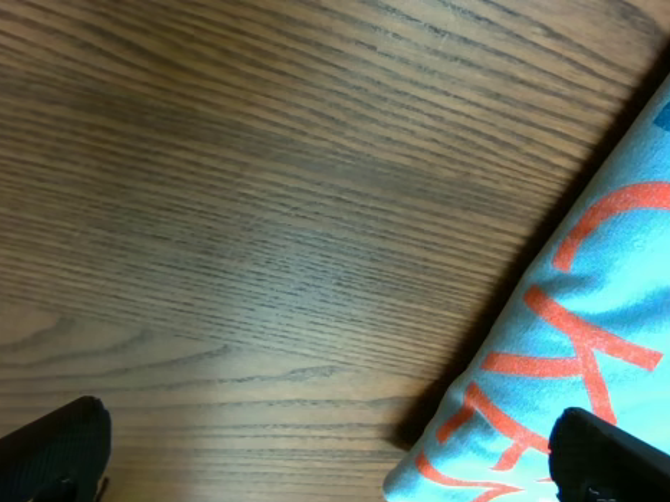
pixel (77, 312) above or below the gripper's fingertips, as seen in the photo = Above.
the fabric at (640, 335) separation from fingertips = 0.139 m.
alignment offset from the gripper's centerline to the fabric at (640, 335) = 0.115 m to the right and 0.029 m down.
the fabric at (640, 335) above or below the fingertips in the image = Above.
